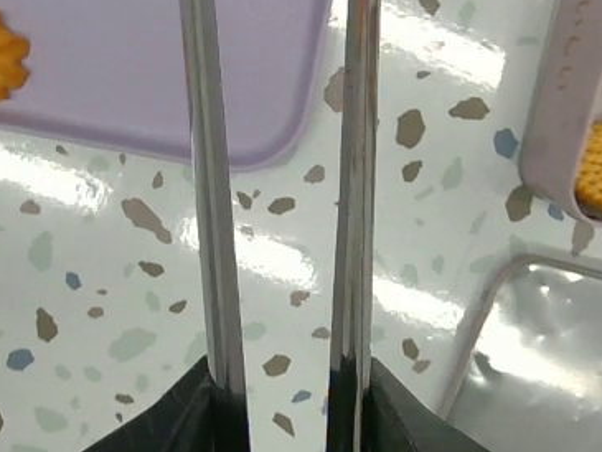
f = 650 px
closer to camera (the spot at (578, 386) vs the spot at (235, 65)):
the spot at (235, 65)
depth separation the spot at (230, 38) to the spot at (462, 340):
4.9 centimetres
distance camera to the spot at (4, 170):
32.2 centimetres
the spot at (459, 113) distance from lens:
32.8 centimetres
camera range to the spot at (574, 411):
37.5 centimetres
